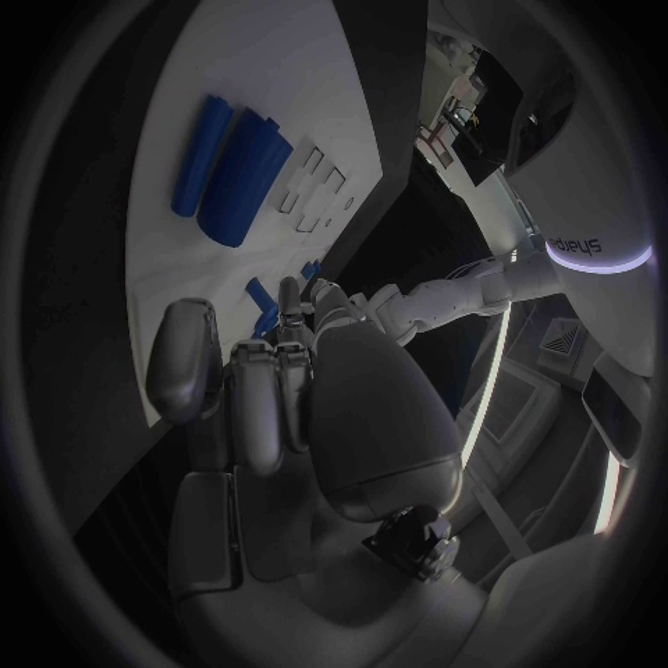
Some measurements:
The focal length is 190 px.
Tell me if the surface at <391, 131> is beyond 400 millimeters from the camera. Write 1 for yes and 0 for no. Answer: 0
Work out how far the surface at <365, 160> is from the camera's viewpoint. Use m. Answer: ~0.238 meters
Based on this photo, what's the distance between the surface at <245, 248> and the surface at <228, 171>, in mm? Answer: ~95 millimeters
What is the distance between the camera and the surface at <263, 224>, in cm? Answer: ~17.3 centimeters
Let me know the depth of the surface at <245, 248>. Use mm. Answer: ~172 millimeters
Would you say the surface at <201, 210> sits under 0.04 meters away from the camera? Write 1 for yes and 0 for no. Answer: 0
